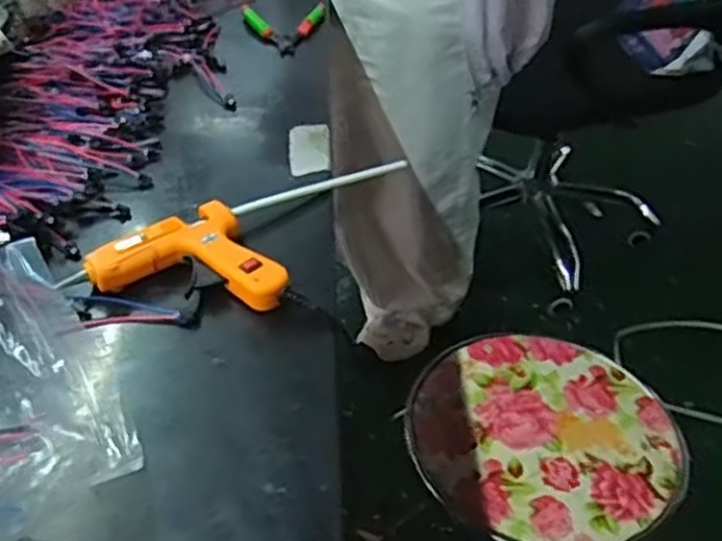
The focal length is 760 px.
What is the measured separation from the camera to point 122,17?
2.847 feet

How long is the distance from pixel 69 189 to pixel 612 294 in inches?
59.83

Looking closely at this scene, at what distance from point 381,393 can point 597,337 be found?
492mm

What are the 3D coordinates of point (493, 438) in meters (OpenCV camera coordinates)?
(0.144, 0.185, 0.867)

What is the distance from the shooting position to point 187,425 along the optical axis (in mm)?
470

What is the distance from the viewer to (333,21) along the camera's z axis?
3.363 ft

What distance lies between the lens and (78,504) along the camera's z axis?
0.423m

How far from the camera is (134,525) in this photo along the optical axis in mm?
419

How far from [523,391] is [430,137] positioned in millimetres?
381

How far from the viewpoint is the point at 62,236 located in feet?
1.958

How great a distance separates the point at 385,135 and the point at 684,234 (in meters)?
0.927

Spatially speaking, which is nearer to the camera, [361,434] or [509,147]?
[361,434]

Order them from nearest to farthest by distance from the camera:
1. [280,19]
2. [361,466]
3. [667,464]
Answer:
[667,464]
[280,19]
[361,466]

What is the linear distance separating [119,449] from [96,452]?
0.014m

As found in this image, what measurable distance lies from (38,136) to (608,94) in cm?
101.9

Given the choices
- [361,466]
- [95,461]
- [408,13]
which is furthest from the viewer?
[361,466]

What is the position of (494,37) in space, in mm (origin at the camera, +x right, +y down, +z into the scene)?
(152, -268, 889)

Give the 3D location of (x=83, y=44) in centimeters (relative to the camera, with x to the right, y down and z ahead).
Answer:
(-31.3, -25.5, 82.7)

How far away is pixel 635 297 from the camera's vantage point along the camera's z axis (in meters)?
1.850

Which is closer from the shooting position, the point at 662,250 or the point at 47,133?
the point at 47,133

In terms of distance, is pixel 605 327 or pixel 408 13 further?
pixel 605 327

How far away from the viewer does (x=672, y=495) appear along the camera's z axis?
830 mm

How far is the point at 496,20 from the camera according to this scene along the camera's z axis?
0.875 metres
